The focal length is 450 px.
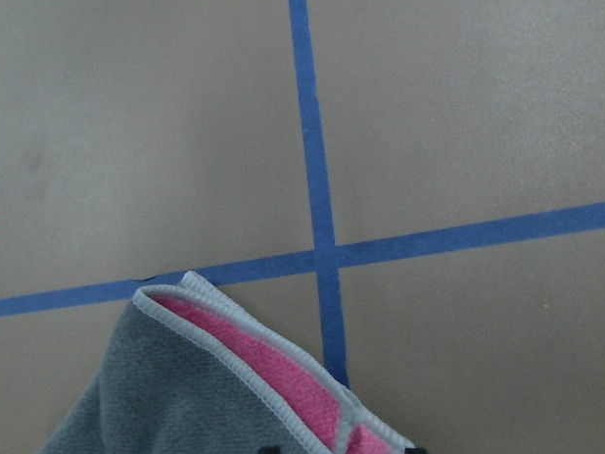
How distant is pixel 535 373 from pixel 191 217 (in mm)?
166

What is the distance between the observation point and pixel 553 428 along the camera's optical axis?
158 millimetres

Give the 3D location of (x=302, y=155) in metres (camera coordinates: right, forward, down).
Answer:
(0.000, 0.218, -0.035)

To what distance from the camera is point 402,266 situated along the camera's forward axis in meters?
0.189

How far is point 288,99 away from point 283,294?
0.099m

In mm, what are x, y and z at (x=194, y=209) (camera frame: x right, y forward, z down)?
(-55, 230, -9)

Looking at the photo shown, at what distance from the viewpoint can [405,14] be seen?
0.724ft

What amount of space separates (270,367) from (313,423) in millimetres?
27

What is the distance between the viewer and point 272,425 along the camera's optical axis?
0.176 metres

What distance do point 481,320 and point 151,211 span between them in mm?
168

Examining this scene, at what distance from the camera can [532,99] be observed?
0.190 meters

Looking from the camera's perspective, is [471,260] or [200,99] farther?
[200,99]

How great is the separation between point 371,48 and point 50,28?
22.8 centimetres

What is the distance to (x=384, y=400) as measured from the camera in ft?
0.583

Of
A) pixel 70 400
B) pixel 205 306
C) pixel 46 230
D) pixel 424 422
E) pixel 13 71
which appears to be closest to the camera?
pixel 424 422

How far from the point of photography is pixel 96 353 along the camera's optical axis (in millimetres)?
227

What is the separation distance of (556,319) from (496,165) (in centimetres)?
6.5

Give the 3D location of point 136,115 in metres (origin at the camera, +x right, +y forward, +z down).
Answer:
(-0.096, 0.260, -0.064)

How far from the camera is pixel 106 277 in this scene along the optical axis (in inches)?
9.33

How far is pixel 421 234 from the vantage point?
19.0 centimetres

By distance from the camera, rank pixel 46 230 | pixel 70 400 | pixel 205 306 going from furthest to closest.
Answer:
pixel 46 230, pixel 70 400, pixel 205 306

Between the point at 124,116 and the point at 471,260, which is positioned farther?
the point at 124,116

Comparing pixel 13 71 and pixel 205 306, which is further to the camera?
pixel 13 71
